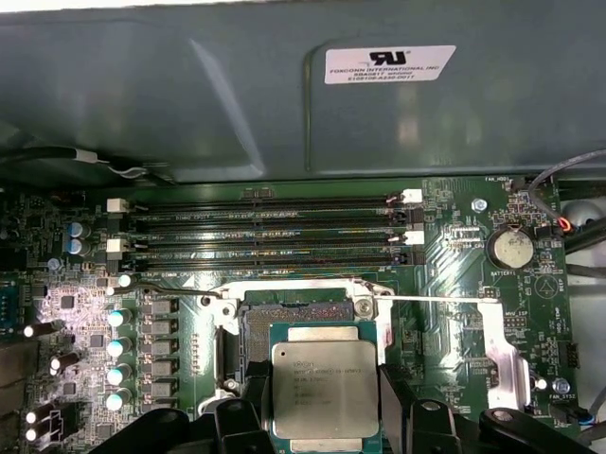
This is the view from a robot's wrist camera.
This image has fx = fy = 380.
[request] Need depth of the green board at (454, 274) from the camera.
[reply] 196 mm
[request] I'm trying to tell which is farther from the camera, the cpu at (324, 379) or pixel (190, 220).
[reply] Pixel (190, 220)
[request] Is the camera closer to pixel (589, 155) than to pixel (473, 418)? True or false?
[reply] True
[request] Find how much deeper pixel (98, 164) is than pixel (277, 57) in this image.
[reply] 82 mm
